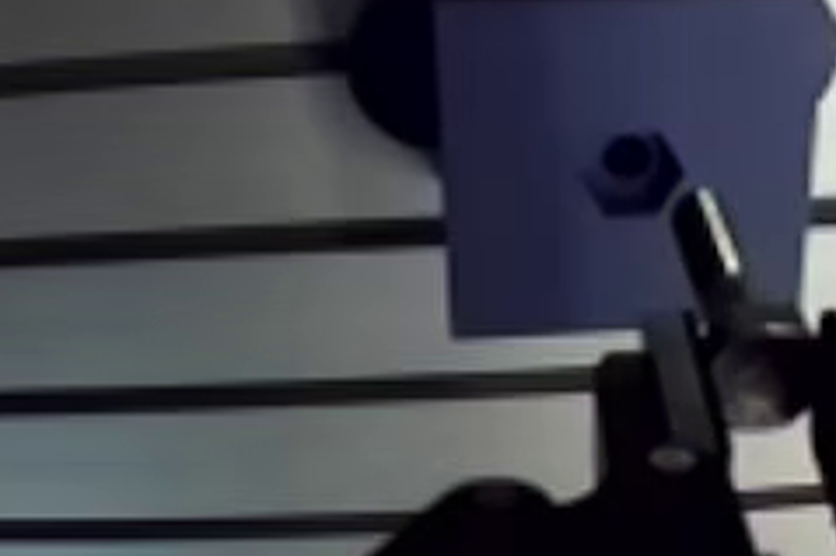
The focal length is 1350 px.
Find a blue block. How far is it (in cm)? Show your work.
Pixel: (631, 15)
Edge pixels: (437, 123), (817, 100)
Size in pixels = sqrt((817 - 437)**2 + (123 - 100)**2) = 381 px
Physical size ~ 7.4 cm
Depth = focal length * physical size / size in pixels = 1350 * 7.4 / 381 = 26.2 cm
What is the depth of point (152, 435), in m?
0.377
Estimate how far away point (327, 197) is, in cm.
34.2
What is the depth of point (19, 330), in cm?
35.7
